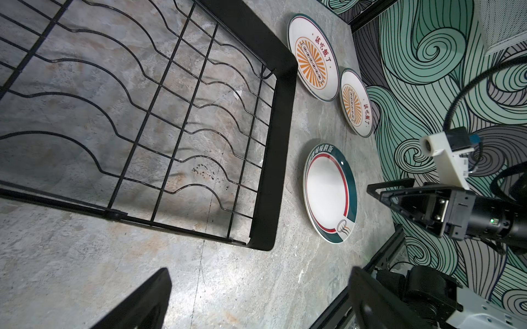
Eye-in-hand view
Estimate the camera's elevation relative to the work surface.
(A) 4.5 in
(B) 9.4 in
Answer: (B) 9.4 in
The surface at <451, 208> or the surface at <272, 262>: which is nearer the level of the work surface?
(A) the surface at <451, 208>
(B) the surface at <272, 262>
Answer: (B) the surface at <272, 262>
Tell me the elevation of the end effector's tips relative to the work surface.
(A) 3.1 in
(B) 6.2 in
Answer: (B) 6.2 in
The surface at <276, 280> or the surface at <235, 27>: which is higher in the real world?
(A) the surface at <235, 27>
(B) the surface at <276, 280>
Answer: (A) the surface at <235, 27>
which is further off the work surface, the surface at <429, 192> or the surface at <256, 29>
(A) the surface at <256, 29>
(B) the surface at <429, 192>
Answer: (B) the surface at <429, 192>
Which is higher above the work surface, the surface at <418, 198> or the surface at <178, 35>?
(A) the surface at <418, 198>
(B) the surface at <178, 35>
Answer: (A) the surface at <418, 198>
